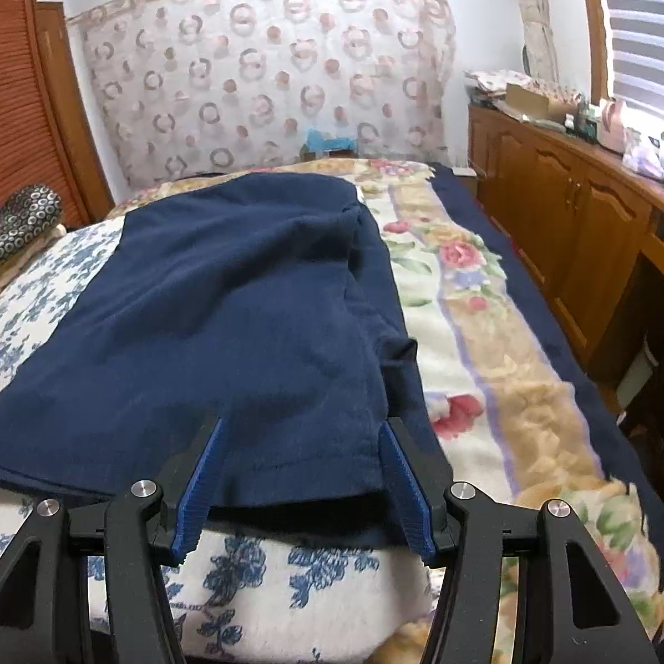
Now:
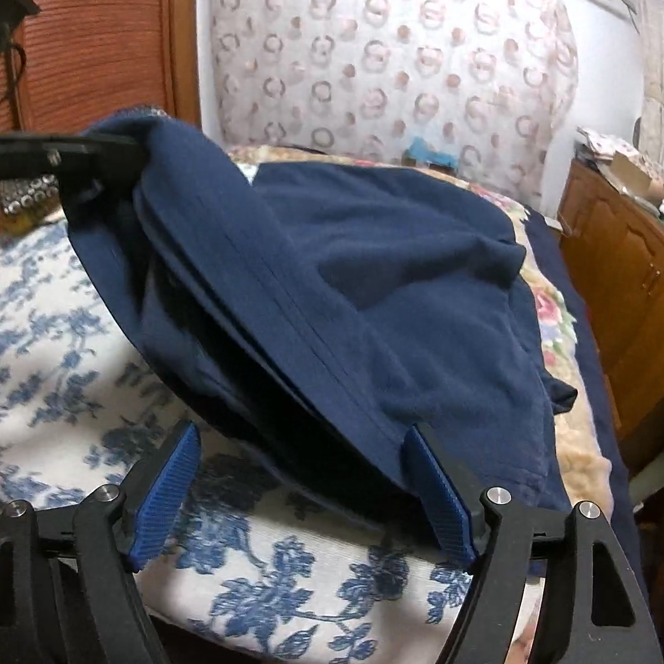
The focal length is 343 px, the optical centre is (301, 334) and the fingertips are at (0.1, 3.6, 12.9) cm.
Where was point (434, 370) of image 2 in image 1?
[251, 368]
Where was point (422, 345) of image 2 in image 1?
[242, 346]
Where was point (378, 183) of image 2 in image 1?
[226, 197]
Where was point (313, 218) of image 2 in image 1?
[165, 253]
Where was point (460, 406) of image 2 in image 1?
[269, 399]
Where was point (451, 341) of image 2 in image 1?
[268, 333]
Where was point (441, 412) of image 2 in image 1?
[245, 411]
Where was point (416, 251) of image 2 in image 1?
[235, 255]
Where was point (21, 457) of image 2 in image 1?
out of view
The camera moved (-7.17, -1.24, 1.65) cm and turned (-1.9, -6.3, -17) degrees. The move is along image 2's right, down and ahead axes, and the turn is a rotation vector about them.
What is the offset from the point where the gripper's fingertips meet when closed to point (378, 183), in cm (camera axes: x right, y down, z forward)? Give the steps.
Same point in image 1: (226, 197)
Lens distortion: too large to triangulate
Depth by eye ≈ 29.7 cm
Right of the camera ≈ 7.3 cm
Down from the camera ≈ -14.3 cm
From the fingertips = (right, down, depth) − fingertips = (7.3, -14.3, 29.7) − (0.1, 3.6, 12.9) = (7.2, -17.9, 16.8) cm
Would closing now pinch that exact spot? no
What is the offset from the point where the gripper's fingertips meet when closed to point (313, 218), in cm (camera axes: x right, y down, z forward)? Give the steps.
Same point in image 1: (165, 253)
Lens distortion: too large to triangulate
Depth by eye ≈ 27.5 cm
Right of the camera ≈ 1.0 cm
Down from the camera ≈ -9.7 cm
From the fingertips = (right, down, depth) − fingertips = (1.0, -9.7, 27.5) − (0.1, 3.6, 12.9) = (0.9, -13.3, 14.6) cm
Would closing now pinch that exact spot? no
